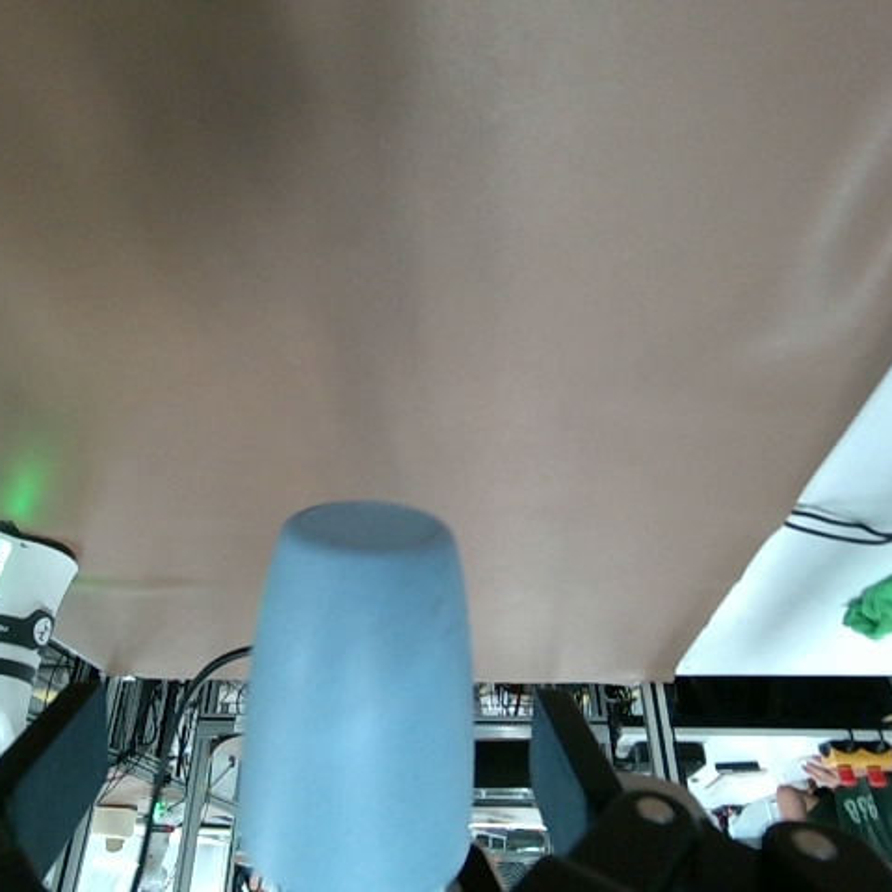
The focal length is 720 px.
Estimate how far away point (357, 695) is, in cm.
17.6
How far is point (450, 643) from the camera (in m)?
0.191
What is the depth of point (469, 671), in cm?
19.8
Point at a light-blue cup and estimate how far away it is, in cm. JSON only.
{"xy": [357, 723], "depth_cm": 17.4}
